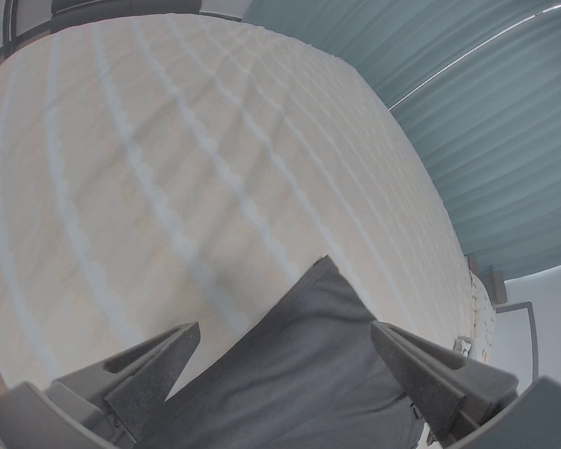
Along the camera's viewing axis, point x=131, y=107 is 15.4 cm out.
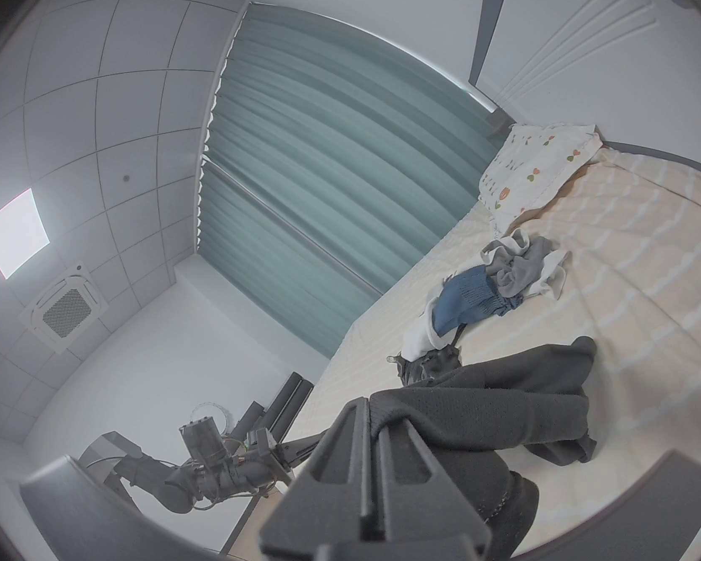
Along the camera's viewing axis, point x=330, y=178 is 169.6 cm out.
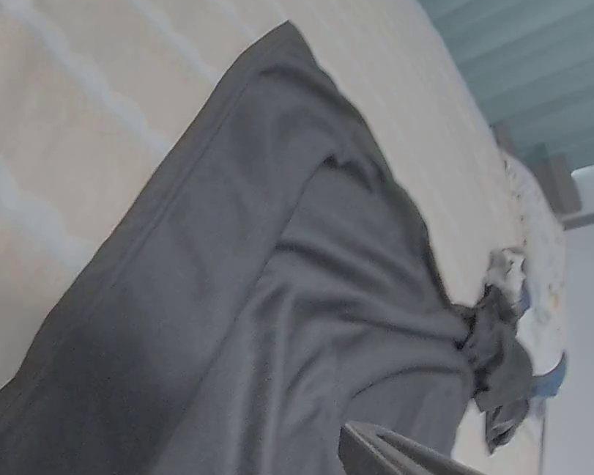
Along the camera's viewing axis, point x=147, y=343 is 14.3 cm out.
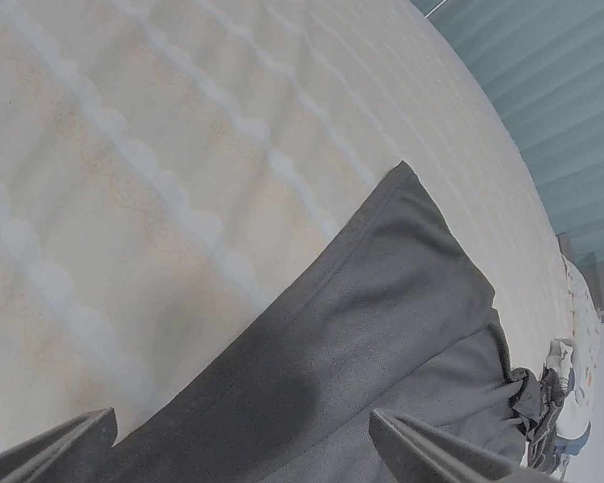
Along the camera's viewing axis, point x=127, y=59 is 14.3 cm out.
